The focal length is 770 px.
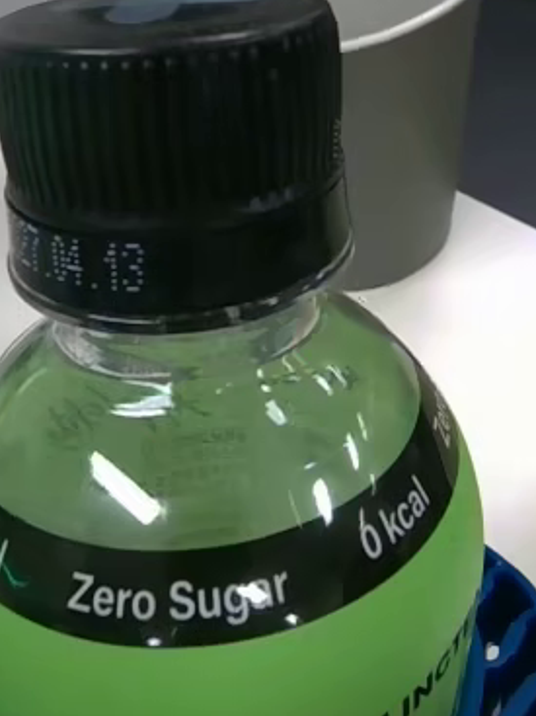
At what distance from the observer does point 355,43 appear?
0.39 metres

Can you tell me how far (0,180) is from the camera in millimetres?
760

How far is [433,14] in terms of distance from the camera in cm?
39.3

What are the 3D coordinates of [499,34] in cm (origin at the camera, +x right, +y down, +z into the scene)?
(60.8, -84.7, 195.7)

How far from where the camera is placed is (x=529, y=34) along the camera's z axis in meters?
1.93

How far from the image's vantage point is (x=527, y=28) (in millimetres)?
1953

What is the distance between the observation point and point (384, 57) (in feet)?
1.31

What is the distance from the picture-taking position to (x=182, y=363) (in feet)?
0.30

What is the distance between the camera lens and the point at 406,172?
0.49m

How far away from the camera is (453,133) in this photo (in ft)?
1.63
